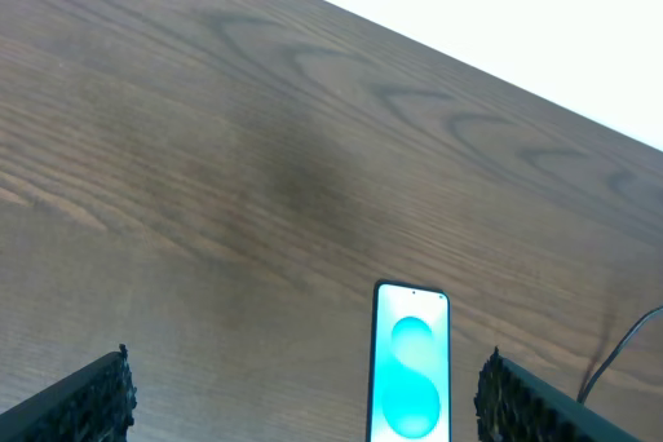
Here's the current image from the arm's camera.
Compute the distance between the fingertips and the phone.
From the end effector fingertips to the phone it is 11.7 inches.
